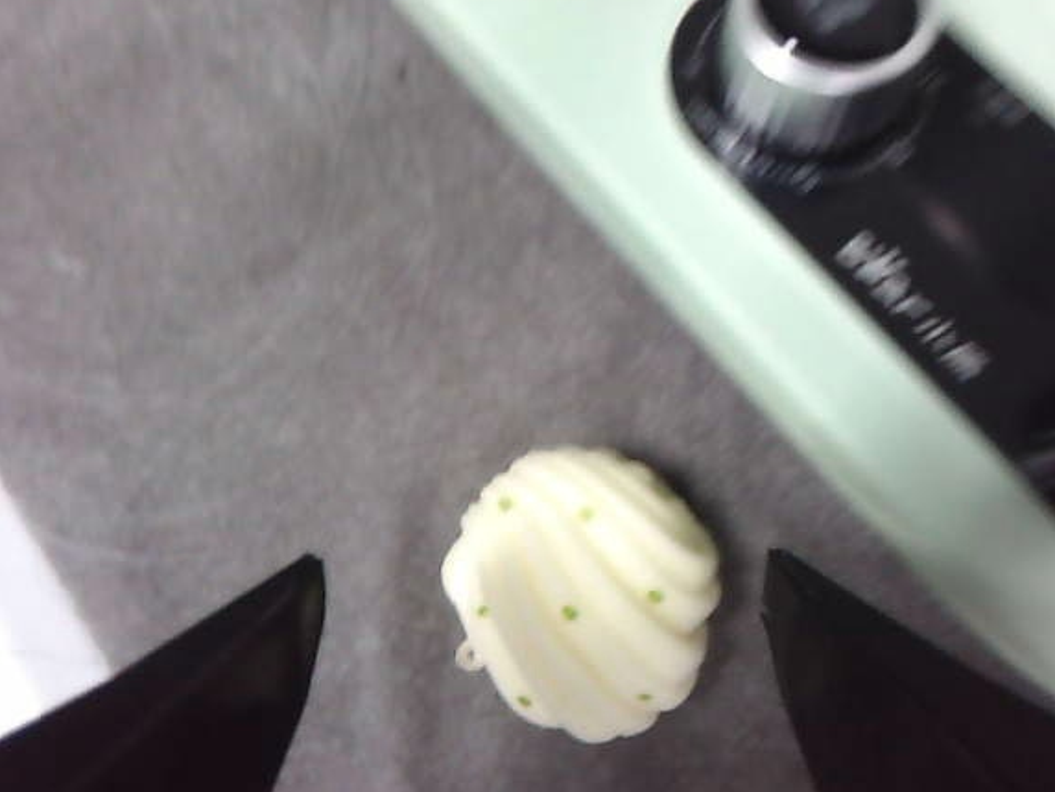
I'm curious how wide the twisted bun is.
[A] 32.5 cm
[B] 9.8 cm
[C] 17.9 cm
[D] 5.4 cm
D
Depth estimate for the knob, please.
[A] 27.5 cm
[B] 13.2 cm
B
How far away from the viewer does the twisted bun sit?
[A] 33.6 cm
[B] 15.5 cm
B
